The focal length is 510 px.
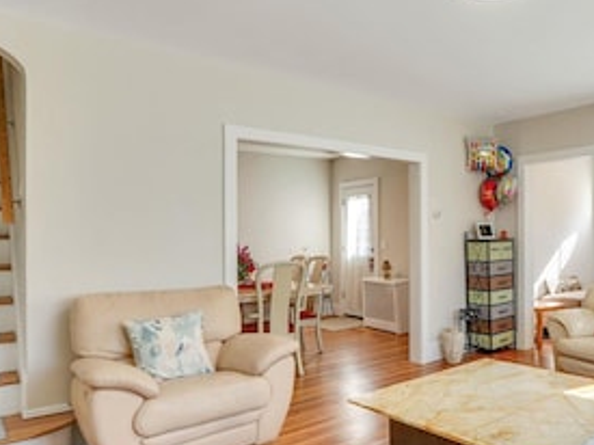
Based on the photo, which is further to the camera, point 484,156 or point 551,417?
point 484,156

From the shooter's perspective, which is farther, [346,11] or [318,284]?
[318,284]

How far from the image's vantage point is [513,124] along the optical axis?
5154mm

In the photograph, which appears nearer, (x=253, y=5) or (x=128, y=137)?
(x=253, y=5)

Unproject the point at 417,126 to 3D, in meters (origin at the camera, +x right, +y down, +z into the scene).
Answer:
(1.22, -0.92, 4.85)

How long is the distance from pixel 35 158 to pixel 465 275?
3725 millimetres

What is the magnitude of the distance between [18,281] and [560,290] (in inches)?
214

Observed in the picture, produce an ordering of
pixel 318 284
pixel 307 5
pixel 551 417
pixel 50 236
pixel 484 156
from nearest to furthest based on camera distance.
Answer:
1. pixel 551 417
2. pixel 307 5
3. pixel 50 236
4. pixel 484 156
5. pixel 318 284

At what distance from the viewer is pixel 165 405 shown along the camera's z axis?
2.79m

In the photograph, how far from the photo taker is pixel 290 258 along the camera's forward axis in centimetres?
767

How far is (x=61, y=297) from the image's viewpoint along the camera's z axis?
11.3 feet

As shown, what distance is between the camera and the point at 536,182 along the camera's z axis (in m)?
5.96

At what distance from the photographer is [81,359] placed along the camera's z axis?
10.4 ft

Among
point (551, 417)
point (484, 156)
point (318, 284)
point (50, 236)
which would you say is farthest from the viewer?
point (318, 284)

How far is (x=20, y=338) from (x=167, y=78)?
70.6 inches

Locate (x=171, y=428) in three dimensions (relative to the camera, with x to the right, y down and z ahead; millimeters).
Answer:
(-551, 1032, 2805)

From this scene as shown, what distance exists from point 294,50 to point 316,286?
300cm

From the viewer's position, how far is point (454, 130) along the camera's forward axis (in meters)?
5.10

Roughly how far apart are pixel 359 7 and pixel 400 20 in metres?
0.27

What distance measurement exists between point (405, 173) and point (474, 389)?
4.34 m

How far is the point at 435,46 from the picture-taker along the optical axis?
325 cm

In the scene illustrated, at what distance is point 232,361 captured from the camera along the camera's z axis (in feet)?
10.8

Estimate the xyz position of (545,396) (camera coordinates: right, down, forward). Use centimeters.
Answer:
(128, 90, 236)
